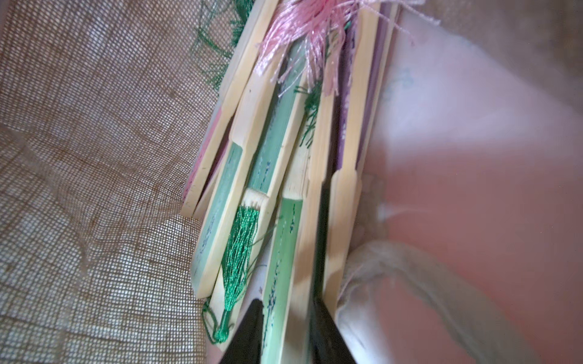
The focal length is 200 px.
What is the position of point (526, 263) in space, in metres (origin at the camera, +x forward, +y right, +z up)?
(0.089, 0.105, -0.029)

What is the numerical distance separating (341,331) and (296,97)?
13.2 cm

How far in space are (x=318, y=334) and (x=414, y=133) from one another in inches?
4.52

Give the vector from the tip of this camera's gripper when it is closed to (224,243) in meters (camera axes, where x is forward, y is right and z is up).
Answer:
(0.044, -0.043, 0.017)

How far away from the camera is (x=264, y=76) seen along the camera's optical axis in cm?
12.4

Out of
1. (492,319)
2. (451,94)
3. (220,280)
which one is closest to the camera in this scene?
(492,319)

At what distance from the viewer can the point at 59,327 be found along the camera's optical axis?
0.424 ft

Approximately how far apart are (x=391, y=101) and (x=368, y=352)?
0.14 meters

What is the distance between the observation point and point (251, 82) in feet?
0.43

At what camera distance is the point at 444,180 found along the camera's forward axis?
0.361 feet

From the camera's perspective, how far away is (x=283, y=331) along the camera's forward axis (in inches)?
3.61

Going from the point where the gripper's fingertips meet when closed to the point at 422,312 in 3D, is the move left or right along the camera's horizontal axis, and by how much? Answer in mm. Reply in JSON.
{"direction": "right", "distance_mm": 70}

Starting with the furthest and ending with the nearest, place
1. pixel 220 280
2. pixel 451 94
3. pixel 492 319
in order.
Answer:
pixel 220 280 > pixel 451 94 > pixel 492 319

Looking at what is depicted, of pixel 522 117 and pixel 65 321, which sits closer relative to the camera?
pixel 522 117

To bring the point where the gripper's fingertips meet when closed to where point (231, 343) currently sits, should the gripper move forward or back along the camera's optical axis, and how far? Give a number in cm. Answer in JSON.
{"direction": "back", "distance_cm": 2.8}

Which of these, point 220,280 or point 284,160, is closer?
point 284,160

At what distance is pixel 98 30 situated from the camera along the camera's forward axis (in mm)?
157

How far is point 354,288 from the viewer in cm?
12.8

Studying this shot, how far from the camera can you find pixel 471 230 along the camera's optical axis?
0.10m

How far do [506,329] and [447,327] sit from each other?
2.1 cm

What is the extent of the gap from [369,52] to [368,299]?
125 mm

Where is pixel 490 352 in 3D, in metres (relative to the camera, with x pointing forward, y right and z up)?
(0.090, 0.090, -0.066)

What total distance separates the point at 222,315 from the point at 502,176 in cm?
17.5

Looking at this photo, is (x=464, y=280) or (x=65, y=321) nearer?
(x=464, y=280)

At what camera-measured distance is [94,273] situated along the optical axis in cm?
15.4

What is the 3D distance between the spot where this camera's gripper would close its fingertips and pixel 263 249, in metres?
0.04

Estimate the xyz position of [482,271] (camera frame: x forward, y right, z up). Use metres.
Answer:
(0.096, 0.093, -0.036)
